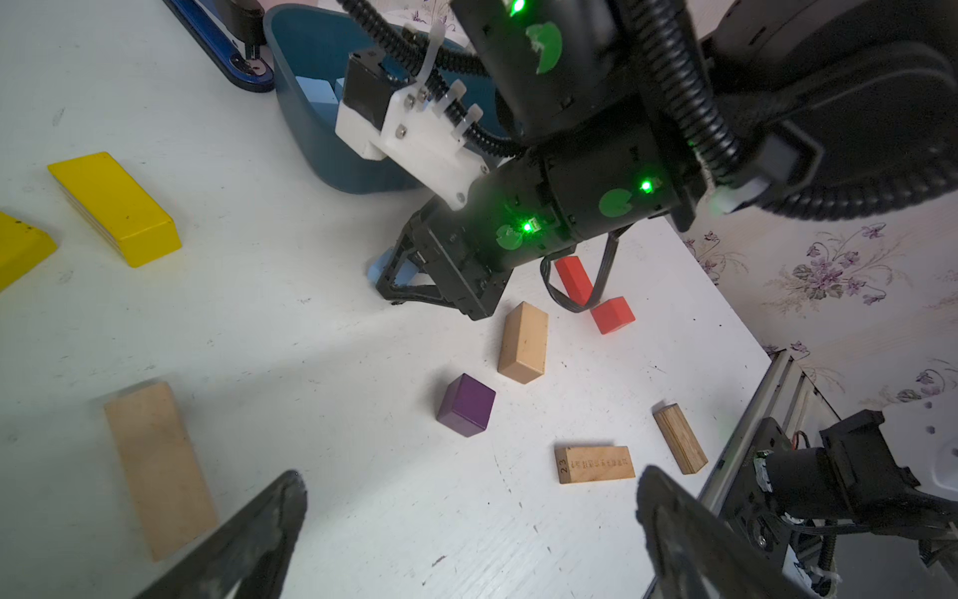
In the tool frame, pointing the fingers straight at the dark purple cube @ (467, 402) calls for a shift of 0.5 cm to the left and 8.3 cm down.
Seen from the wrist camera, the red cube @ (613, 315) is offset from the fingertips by 15.5 cm to the right.
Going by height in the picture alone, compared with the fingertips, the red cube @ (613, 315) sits higher.
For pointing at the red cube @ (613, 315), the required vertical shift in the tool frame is down.
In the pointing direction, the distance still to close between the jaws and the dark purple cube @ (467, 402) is 11.8 cm.
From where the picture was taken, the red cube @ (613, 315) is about 37.0 cm away.
